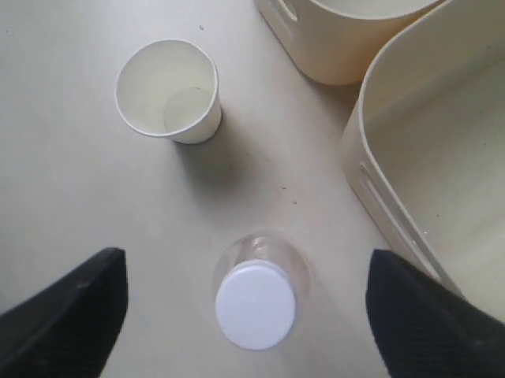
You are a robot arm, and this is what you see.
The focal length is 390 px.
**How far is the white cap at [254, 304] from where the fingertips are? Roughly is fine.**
The Euclidean distance from the gripper fingertips to the white cap at [254, 304] is 7 cm.

